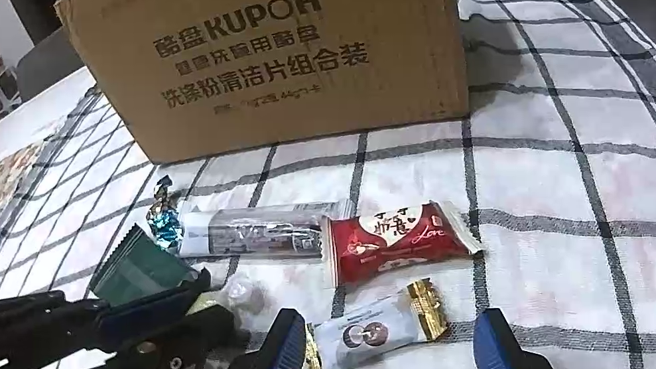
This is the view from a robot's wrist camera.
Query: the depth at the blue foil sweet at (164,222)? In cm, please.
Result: 21.0
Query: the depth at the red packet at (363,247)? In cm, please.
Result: 16.6
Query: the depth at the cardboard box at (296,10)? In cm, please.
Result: 18.1
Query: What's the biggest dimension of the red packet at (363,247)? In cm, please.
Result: 6.3
